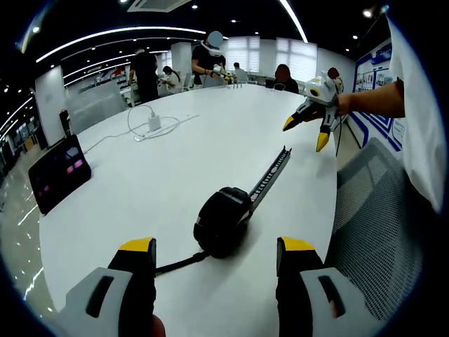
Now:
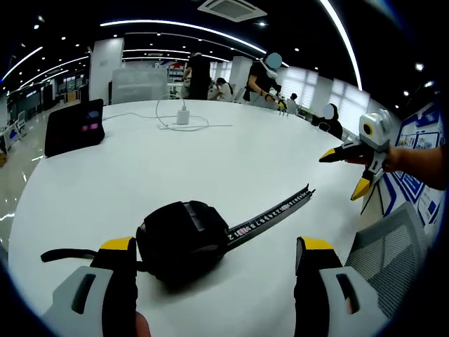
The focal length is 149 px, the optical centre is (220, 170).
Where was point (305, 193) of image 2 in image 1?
[284, 153]
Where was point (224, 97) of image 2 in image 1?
[175, 87]
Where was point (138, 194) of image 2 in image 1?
[158, 205]
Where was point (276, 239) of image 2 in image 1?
[277, 196]
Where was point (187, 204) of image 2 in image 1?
[222, 191]
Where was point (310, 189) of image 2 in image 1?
[287, 149]
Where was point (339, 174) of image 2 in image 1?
[304, 130]
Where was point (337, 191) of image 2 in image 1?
[309, 143]
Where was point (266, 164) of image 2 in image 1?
[244, 140]
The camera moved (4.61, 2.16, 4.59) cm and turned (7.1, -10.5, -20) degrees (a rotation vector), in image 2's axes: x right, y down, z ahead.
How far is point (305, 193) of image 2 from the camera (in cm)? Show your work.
Match in image 1: (284, 153)
Lens distortion: too large to triangulate
Estimated depth ~ 27.8 cm
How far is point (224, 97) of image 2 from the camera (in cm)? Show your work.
Match in image 1: (175, 87)
Lens distortion: too large to triangulate
Estimated depth ~ 309.9 cm
